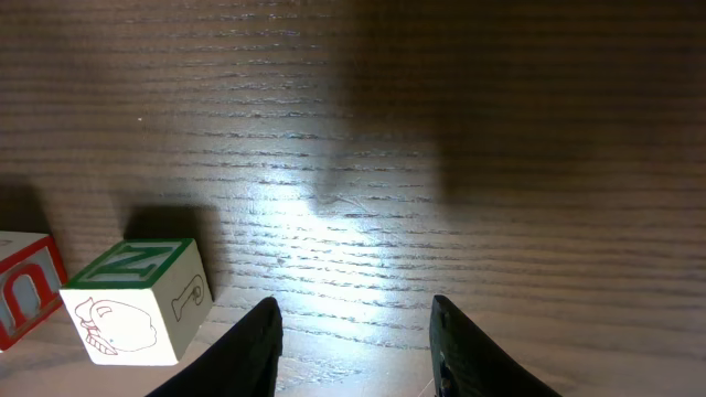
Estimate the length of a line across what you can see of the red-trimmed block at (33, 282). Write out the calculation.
Physical size: about 3.3 cm
Edges: (33, 233), (33, 328)
Size in pixels = 328 - 233 = 95 px
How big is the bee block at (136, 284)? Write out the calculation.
Physical size: about 4.1 cm
Edges: (135, 239), (138, 364)
Size in pixels = sqrt((138 - 135)^2 + (364 - 239)^2) = 125 px
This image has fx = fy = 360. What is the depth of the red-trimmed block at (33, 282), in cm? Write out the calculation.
Distance from the camera = focal length * physical size / size in pixels = 360 * 3.3 / 95 = 12.5 cm
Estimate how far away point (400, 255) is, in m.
0.122
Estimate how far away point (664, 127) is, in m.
0.100
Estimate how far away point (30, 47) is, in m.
0.104
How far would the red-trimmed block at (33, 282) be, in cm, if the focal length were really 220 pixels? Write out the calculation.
Distance from the camera = focal length * physical size / size in pixels = 220 * 3.3 / 95 = 7.6 cm
